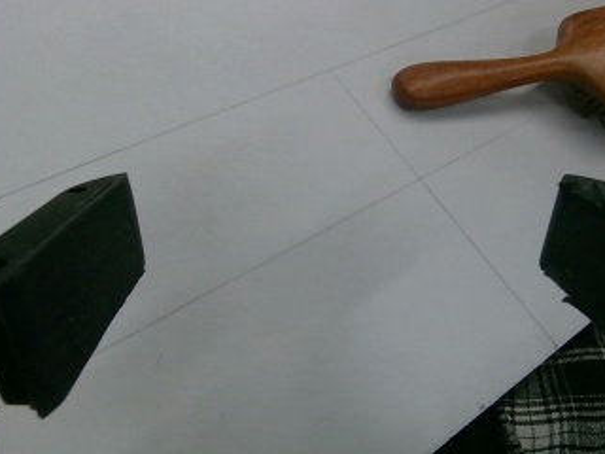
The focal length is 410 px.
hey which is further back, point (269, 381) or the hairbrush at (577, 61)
The hairbrush at (577, 61).

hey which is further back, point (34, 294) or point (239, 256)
Point (239, 256).

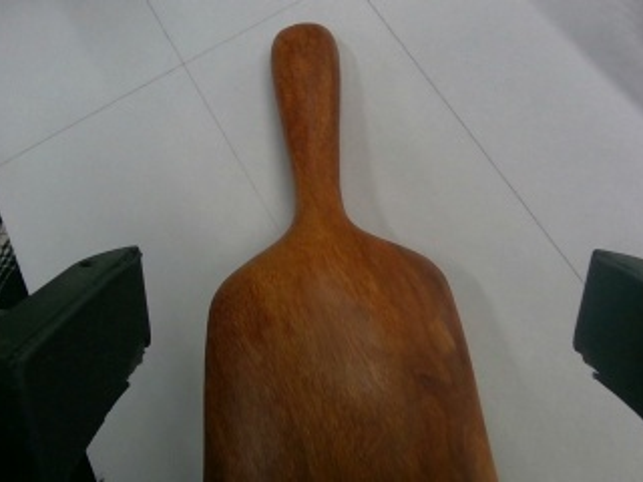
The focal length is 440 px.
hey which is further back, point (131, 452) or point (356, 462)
Point (131, 452).

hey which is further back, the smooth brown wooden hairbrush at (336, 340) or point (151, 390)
Point (151, 390).

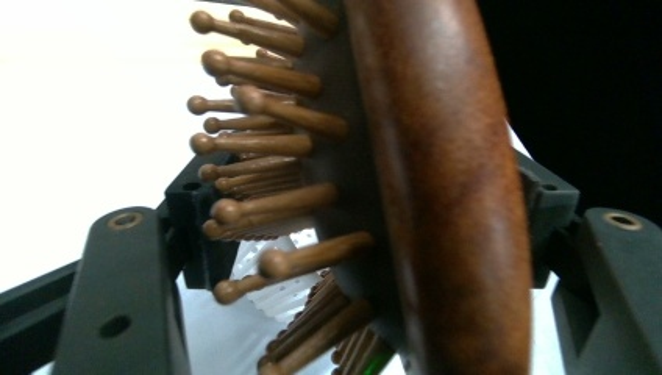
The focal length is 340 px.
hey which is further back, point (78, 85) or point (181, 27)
Point (181, 27).

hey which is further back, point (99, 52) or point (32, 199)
Point (99, 52).

